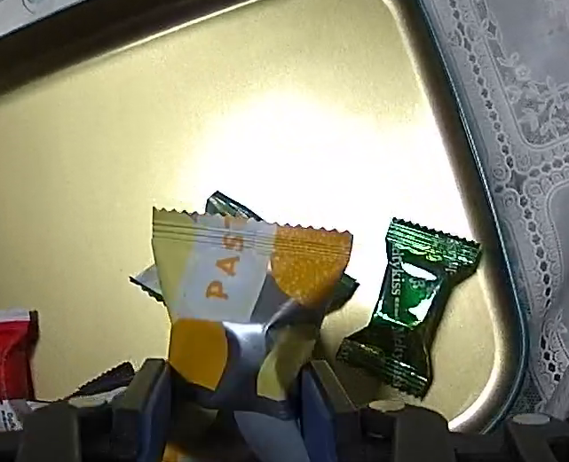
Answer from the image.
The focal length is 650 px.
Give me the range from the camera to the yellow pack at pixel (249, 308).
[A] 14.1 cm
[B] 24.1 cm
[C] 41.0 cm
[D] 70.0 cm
[A] 14.1 cm
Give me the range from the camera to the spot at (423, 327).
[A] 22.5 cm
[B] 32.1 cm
[A] 22.5 cm
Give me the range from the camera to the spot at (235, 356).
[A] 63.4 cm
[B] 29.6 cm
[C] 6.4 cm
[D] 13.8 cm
[D] 13.8 cm
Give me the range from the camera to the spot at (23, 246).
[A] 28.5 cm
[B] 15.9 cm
[A] 28.5 cm
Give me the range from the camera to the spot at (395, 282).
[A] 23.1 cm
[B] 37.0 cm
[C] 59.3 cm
[A] 23.1 cm
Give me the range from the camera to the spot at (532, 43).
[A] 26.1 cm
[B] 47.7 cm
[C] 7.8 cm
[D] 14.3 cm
[A] 26.1 cm
